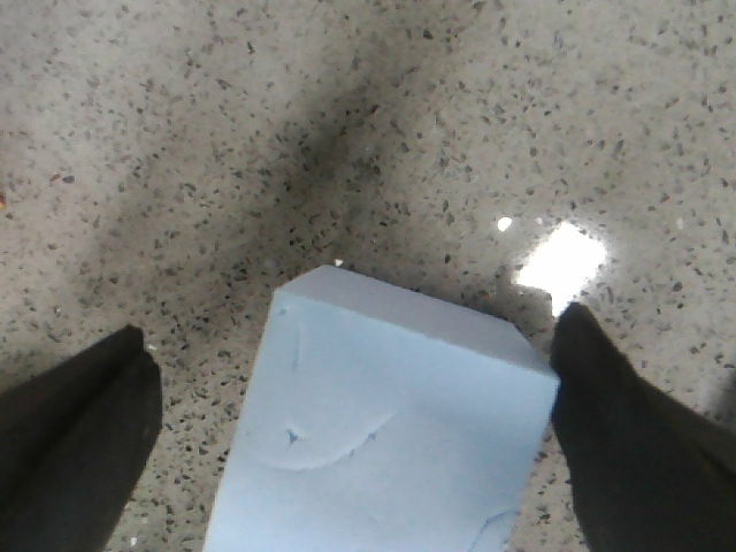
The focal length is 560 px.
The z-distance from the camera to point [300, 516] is 114 mm.
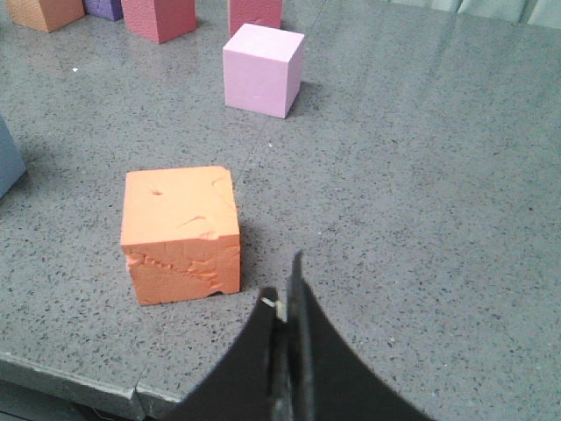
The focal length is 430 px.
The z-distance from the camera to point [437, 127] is 432 mm.
